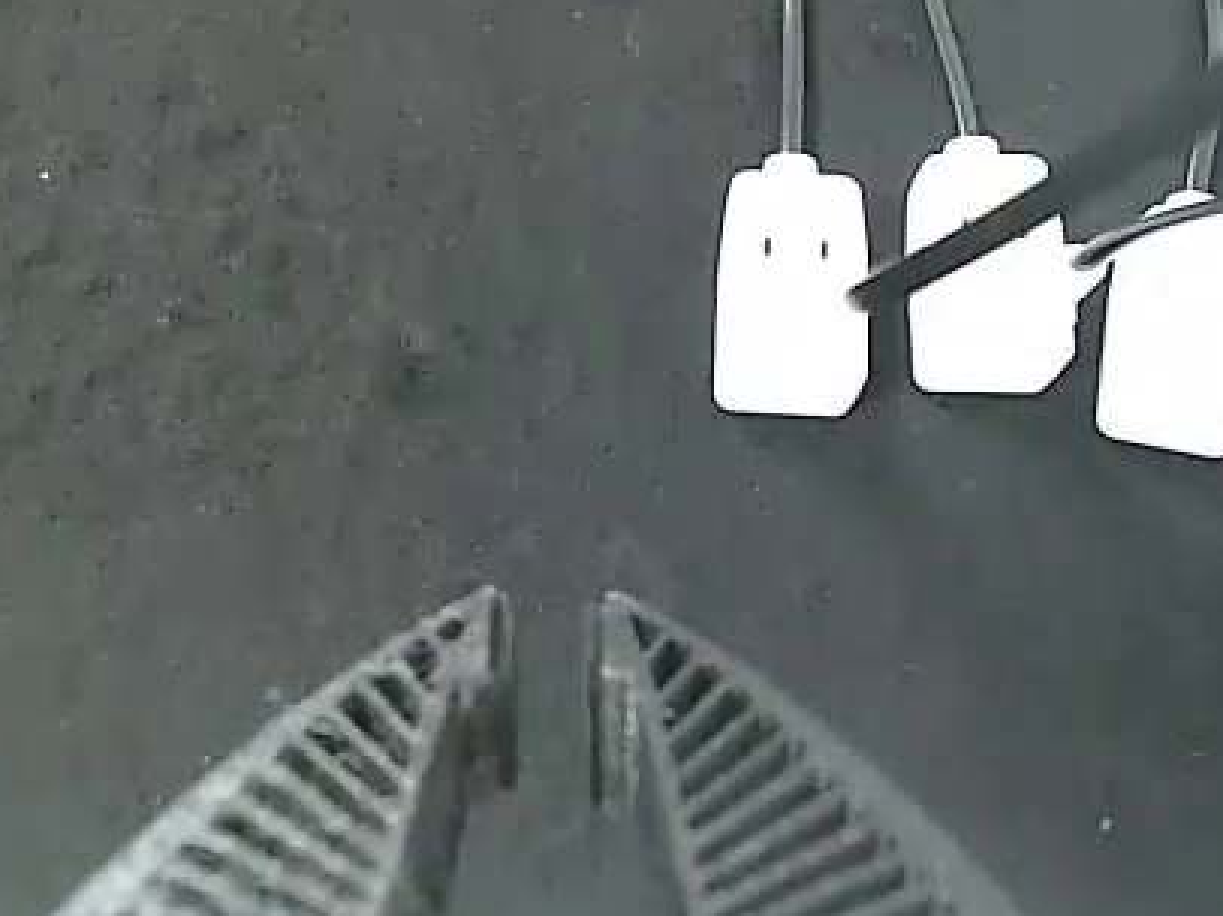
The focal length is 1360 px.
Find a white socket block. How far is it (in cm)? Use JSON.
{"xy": [790, 332], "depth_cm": 27.9}
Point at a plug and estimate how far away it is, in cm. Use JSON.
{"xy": [1197, 348], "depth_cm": 28.2}
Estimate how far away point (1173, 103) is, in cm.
31.0
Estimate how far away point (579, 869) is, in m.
0.261
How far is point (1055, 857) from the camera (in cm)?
26.5
